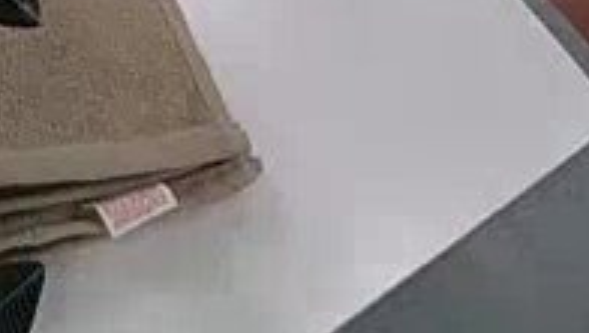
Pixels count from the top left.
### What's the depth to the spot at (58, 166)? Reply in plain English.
236 mm, roughly.

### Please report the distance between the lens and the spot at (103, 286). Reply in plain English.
I'd estimate 246 mm.

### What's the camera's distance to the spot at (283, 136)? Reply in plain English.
Roughly 313 mm from the viewpoint.

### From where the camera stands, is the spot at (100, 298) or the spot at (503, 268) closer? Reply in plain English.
It's the spot at (100, 298).

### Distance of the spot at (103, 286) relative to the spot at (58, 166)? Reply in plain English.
roughly 49 mm

